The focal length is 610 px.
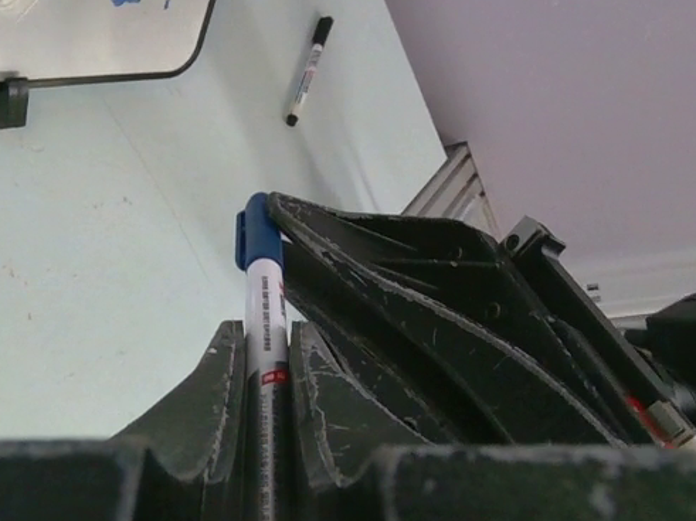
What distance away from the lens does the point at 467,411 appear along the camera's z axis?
0.592 ft

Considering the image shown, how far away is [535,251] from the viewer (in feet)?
0.717

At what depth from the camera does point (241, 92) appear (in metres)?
0.530

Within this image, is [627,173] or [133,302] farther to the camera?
[627,173]

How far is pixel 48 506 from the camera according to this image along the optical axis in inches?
1.23

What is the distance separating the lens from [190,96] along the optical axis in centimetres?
48.4

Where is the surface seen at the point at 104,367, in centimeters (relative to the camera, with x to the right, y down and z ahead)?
(-16.6, 7.3, 39.8)

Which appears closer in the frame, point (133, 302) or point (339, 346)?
point (339, 346)

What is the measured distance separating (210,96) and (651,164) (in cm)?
53.9

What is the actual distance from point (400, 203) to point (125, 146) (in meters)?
0.364

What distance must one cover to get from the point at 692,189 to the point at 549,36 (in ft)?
0.805

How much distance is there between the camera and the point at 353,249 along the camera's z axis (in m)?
0.202

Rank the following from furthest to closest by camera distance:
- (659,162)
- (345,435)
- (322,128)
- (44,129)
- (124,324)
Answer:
1. (659,162)
2. (322,128)
3. (124,324)
4. (44,129)
5. (345,435)

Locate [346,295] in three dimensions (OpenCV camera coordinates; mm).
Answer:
(-1, 10, 185)

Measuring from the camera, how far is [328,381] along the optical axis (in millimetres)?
100

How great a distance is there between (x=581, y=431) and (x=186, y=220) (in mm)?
362

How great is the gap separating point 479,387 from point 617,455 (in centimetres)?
14.5

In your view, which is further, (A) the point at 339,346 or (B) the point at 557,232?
(B) the point at 557,232

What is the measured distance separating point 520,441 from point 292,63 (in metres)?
0.494

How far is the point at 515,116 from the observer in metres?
0.803

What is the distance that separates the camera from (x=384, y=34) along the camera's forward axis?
731 mm

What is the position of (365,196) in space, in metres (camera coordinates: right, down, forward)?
(0.016, -0.070, 0.663)

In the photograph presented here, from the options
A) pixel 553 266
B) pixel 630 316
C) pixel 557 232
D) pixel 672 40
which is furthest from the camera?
pixel 557 232
